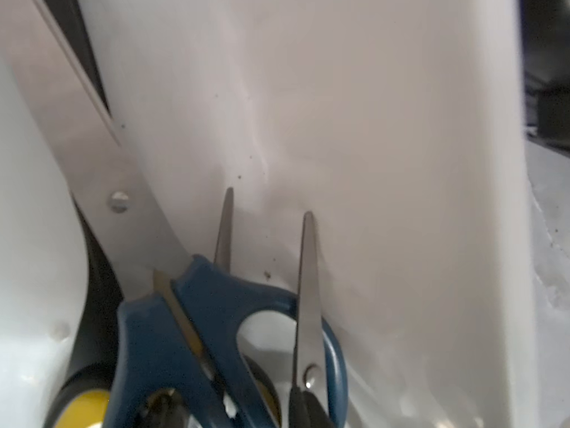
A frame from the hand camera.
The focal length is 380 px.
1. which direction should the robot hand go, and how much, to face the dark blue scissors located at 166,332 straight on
left 1.6 centimeters, up 2.5 centimeters
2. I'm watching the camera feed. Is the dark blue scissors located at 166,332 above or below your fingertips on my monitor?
above
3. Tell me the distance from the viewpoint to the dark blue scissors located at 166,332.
8.3 centimeters
